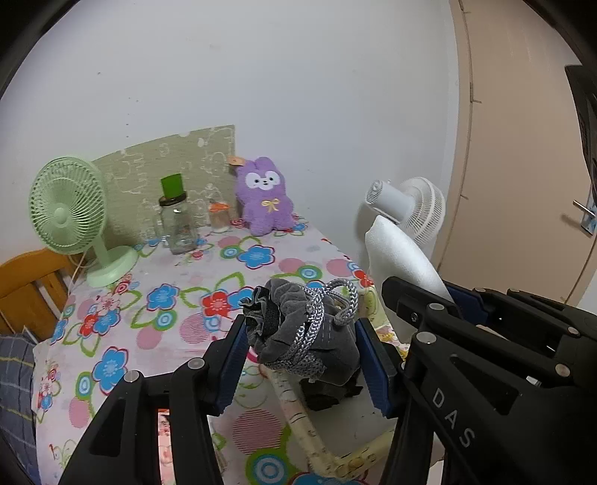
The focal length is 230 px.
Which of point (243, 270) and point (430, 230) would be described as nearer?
point (243, 270)

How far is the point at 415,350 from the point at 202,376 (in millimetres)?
72

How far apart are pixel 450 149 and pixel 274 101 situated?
2.914 feet

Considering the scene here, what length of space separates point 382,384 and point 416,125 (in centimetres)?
104.3

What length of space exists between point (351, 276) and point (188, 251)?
15.16 inches

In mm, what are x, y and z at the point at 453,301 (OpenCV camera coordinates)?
(83, 22, 103)

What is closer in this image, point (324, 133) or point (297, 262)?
point (297, 262)

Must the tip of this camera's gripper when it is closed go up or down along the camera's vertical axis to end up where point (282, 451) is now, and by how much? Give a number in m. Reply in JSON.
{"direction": "down", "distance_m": 0.170}

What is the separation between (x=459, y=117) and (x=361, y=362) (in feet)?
4.062

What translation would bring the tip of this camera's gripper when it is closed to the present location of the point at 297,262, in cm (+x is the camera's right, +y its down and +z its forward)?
(-0.7, -3.1, 34.6)

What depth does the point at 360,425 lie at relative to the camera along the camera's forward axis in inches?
7.87

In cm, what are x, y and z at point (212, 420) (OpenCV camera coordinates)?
(-10.4, 18.8, 20.7)

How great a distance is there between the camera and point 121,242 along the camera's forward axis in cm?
53.5

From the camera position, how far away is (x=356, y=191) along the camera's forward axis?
32.36 inches

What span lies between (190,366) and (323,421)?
0.676ft

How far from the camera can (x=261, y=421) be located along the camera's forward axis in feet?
0.698

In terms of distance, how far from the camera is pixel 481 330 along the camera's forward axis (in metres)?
0.061

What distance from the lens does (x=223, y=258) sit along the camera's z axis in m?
0.492

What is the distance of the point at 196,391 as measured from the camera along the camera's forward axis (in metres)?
0.061

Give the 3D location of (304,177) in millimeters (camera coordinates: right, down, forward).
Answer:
(12, -268, 704)

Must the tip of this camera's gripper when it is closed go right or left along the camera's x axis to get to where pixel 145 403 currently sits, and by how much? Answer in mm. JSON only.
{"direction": "left", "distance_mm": 52}

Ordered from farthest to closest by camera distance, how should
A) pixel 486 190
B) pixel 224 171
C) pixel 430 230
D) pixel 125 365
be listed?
pixel 486 190, pixel 430 230, pixel 224 171, pixel 125 365

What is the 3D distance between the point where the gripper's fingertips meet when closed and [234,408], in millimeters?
188

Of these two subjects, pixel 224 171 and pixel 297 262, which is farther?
pixel 224 171

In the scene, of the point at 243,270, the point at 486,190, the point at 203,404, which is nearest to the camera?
the point at 203,404

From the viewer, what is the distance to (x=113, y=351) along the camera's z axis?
0.265 meters

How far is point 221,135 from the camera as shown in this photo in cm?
53.3
